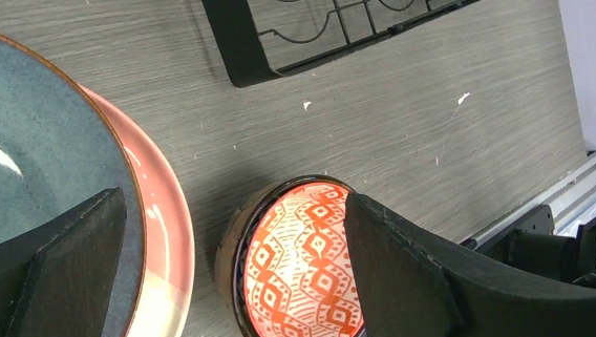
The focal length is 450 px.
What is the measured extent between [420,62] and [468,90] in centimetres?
9.0

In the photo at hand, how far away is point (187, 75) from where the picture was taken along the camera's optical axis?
0.323m

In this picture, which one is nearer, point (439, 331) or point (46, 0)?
point (439, 331)

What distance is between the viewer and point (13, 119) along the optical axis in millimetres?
196

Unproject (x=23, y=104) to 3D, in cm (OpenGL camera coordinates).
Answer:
(-12.9, 3.0, -19.7)

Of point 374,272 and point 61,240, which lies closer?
point 61,240

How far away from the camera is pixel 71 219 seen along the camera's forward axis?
105 millimetres

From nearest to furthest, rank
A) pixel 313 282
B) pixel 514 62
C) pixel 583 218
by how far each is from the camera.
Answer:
1. pixel 313 282
2. pixel 514 62
3. pixel 583 218

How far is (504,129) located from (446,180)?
0.135 m

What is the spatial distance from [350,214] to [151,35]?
8.99 inches

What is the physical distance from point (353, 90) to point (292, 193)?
0.170m

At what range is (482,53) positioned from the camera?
56.9cm

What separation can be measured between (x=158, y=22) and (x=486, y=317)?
29.9 cm

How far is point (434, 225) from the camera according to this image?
1.642 ft

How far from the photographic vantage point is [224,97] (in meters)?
0.343

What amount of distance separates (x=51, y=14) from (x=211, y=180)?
0.156m

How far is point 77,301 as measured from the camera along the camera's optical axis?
0.335 ft

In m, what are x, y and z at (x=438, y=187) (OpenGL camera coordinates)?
(0.147, -0.019, -0.506)

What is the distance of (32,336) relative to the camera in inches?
3.13

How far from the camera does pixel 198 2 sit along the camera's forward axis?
330 millimetres

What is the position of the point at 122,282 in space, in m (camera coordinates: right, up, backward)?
(-0.087, -0.057, -0.218)

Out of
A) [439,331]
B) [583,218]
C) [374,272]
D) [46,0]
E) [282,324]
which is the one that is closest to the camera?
[439,331]

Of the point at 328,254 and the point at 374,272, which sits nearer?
the point at 374,272
